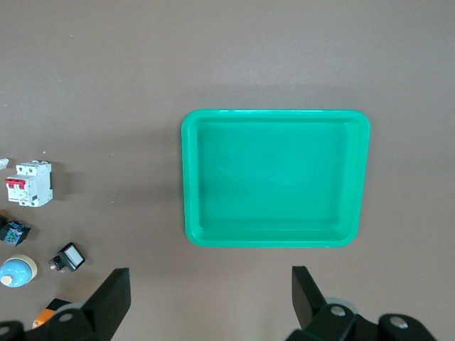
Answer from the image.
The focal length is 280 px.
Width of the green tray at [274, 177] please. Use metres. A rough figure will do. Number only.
0.33
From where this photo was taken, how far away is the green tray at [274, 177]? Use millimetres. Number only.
528
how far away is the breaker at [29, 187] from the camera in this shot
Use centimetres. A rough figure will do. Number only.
48
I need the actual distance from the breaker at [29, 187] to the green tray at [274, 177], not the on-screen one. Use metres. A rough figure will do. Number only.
0.44
